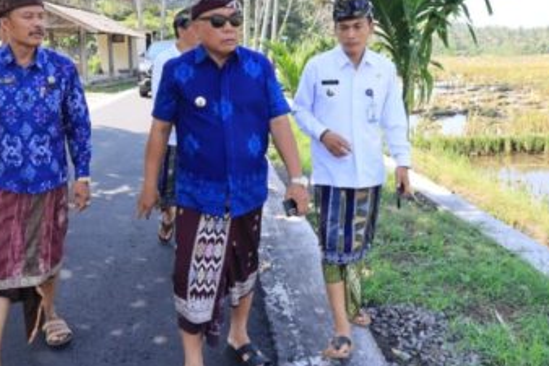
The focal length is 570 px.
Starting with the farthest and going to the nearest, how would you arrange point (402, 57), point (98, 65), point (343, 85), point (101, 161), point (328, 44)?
point (98, 65), point (328, 44), point (101, 161), point (402, 57), point (343, 85)

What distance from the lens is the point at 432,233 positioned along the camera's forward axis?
197 inches

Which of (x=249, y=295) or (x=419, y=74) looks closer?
(x=249, y=295)

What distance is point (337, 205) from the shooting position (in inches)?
121

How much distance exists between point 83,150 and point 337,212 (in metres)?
1.36

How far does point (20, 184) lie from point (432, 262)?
9.78ft

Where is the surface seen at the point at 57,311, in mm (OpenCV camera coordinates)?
(-1346, 791, 3451)

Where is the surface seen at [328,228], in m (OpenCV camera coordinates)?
(0.27, 0.23, 3.09)

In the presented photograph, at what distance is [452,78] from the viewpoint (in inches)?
1426

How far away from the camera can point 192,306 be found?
263 centimetres

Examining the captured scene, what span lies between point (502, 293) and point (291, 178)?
1.96m

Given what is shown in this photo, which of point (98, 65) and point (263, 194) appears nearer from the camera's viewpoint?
point (263, 194)

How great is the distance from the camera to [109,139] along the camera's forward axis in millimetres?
9648

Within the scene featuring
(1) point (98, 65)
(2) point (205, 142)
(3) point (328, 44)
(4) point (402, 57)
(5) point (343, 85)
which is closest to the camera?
(2) point (205, 142)

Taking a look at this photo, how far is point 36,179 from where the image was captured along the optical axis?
258cm

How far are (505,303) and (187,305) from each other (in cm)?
217

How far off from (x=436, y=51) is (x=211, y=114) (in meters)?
5.73

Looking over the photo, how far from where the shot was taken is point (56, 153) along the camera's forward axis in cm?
265

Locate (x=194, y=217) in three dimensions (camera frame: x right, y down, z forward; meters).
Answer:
(-0.37, 0.15, 2.56)

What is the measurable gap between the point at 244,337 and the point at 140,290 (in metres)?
1.05

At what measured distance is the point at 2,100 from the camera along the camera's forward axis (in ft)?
8.08

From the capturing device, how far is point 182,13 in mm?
3904

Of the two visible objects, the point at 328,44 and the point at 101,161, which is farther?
the point at 328,44
